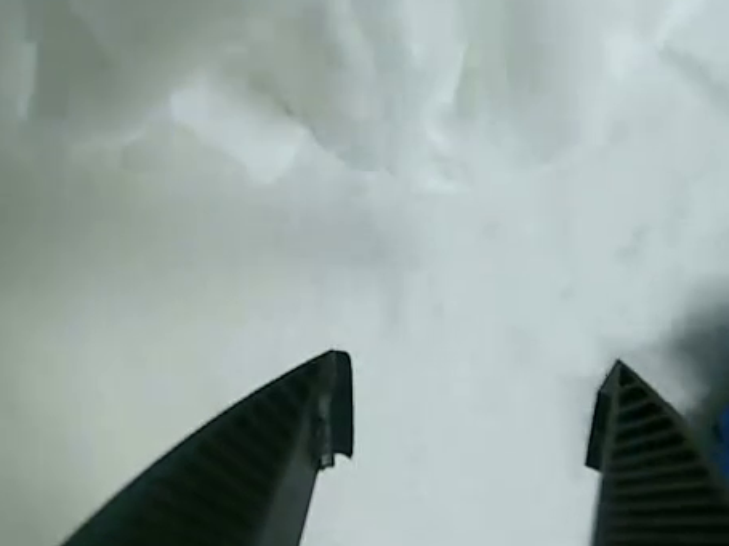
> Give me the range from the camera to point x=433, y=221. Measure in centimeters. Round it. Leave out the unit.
16
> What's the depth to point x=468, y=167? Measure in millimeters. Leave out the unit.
155
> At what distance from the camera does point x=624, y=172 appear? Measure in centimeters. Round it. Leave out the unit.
15
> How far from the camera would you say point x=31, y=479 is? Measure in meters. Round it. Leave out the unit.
0.22
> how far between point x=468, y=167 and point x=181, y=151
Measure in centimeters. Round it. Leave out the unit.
6
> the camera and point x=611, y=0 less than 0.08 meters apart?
No
